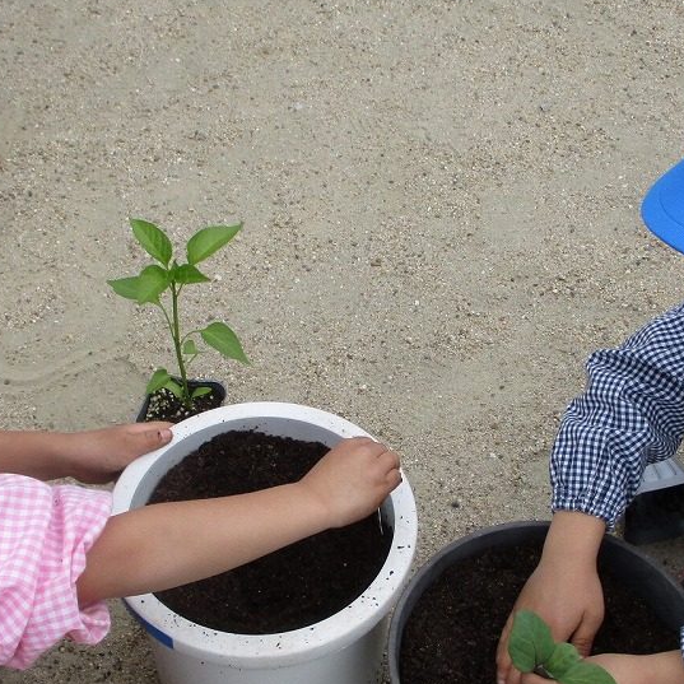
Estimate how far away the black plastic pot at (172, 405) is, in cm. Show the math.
Opposite edges: (135, 418), (224, 387)
True span ≈ 14.1 cm
Span in pixels = √((224 - 135)² + (418 - 387)²) = 94 px
Focal length ≈ 1130 px
Depth = focal length · true span / span in pixels = 1130 · 14.1 / 94 = 169.5 cm
